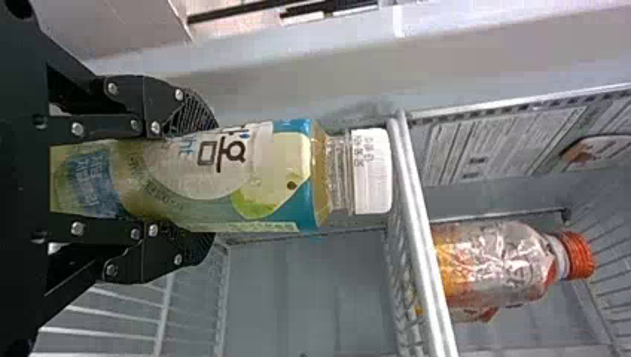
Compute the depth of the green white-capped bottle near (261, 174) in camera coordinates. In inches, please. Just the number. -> 5.2
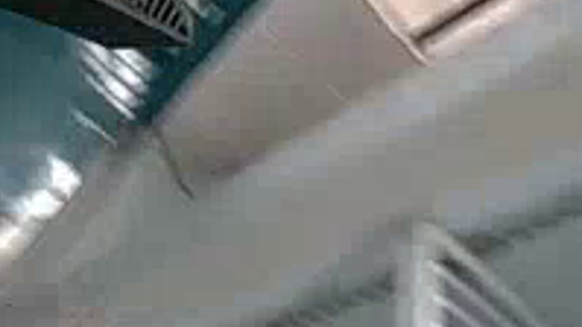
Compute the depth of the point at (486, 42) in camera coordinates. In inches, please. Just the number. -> 11.0
